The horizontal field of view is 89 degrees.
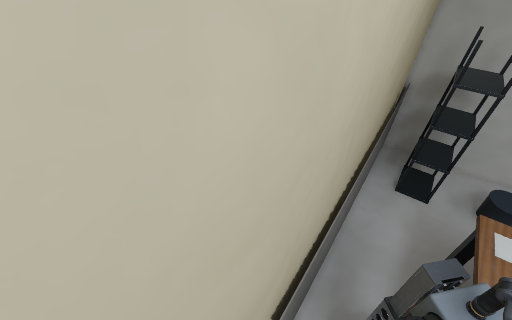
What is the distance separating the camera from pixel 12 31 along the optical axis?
0.420 feet

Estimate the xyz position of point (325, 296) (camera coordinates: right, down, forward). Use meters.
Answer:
(0.618, 1.214, 2.304)

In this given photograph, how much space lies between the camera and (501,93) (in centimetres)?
218.1

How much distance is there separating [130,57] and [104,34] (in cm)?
2.2

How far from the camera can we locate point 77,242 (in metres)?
0.21

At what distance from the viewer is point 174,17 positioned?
7.86 inches

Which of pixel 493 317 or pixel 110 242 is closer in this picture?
pixel 110 242

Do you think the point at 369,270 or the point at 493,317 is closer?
the point at 493,317

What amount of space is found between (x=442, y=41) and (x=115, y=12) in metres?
3.74

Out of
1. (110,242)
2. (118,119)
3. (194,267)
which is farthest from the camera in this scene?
(194,267)

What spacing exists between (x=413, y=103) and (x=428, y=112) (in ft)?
0.71

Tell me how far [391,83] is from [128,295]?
2.05 m

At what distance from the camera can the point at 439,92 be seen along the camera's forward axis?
3.21 metres

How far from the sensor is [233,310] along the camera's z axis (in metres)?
0.68

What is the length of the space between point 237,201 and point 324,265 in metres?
2.40

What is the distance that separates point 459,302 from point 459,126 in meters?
2.23

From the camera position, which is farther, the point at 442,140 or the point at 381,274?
the point at 442,140

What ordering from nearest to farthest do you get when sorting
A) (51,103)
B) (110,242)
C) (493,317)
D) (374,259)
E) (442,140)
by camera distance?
1. (51,103)
2. (110,242)
3. (493,317)
4. (374,259)
5. (442,140)

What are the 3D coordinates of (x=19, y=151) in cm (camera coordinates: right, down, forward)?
(-13.7, -0.5, 15.0)

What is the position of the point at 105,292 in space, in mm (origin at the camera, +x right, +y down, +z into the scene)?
(-148, 130, 254)

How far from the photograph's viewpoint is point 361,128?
1432mm

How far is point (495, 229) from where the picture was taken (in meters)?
1.92

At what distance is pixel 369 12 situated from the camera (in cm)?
65.2
